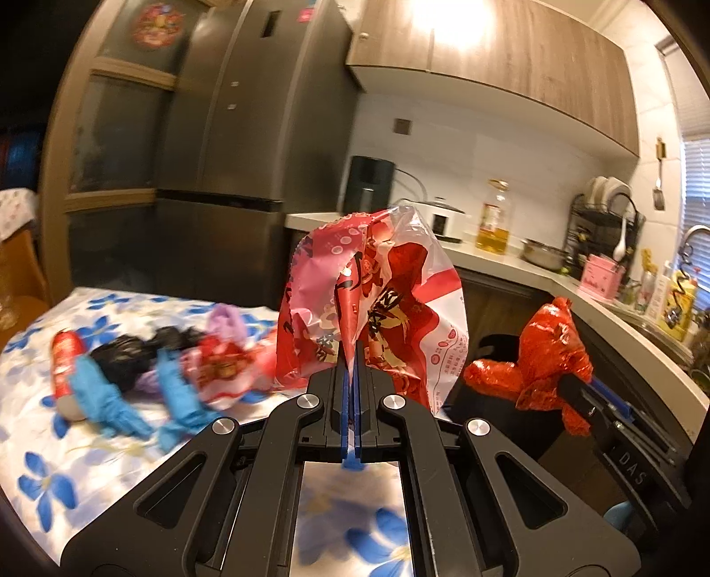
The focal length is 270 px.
Q: Need the farther of the black bag and point (x=237, y=66) from the camera.
A: Point (x=237, y=66)
Q: Depth of point (x=276, y=227) from the viewer?
A: 90.5 cm
Q: Let me know the depth of point (x=569, y=402).
A: 12.1 cm
